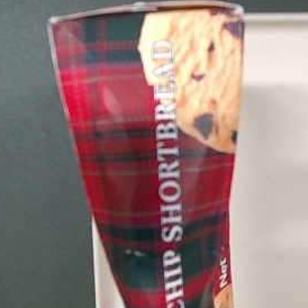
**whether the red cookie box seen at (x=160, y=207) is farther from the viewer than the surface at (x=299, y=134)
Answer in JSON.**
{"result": false}

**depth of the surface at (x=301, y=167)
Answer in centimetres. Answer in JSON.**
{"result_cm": 26.4}

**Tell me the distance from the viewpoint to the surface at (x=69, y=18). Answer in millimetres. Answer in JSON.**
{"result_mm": 97}

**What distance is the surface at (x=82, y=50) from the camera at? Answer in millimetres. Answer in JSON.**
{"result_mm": 95}

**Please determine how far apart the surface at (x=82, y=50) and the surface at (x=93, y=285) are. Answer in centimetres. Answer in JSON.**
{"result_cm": 21.8}

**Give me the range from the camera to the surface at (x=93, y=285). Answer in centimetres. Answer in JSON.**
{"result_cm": 28.5}

